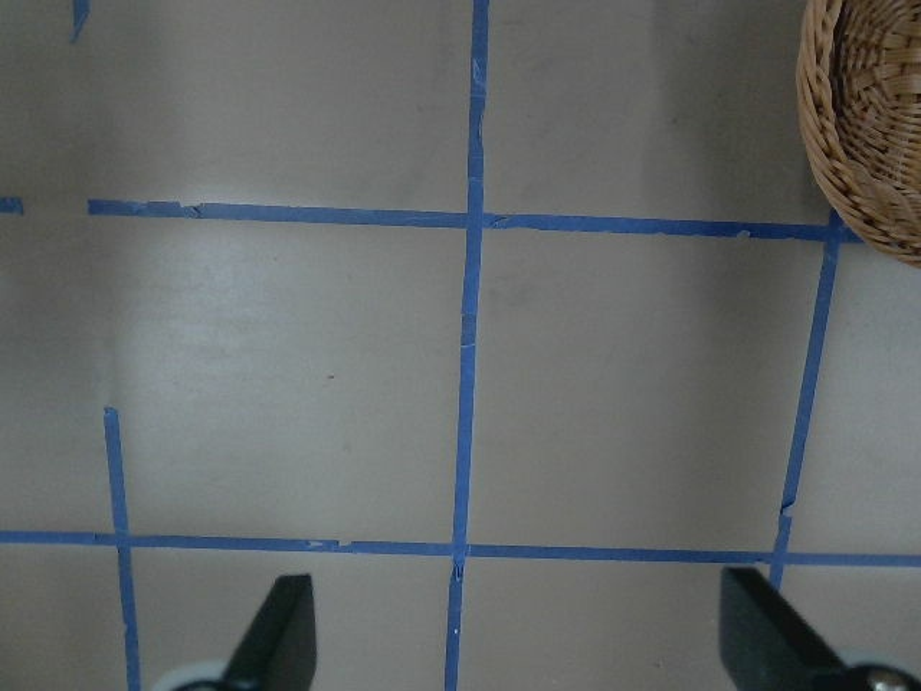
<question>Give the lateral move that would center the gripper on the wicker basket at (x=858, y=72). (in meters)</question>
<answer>0.225 metres right</answer>
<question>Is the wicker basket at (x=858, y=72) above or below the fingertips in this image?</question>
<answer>above</answer>
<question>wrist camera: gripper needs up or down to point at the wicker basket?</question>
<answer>up</answer>
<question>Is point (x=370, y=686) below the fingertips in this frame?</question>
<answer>yes</answer>
